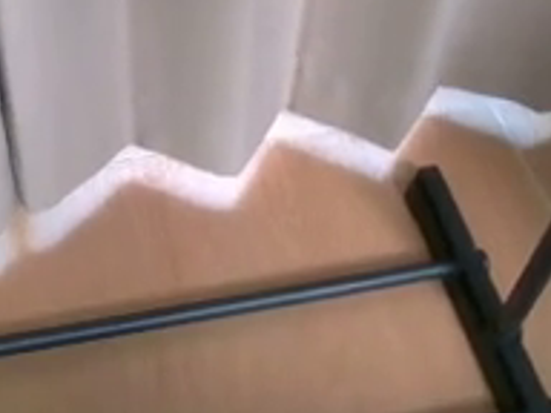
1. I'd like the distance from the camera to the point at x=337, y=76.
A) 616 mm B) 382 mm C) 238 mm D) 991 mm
D)
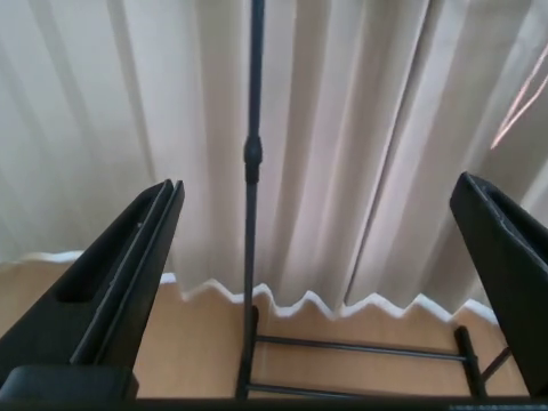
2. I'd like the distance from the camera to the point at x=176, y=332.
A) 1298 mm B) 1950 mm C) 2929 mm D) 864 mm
A)
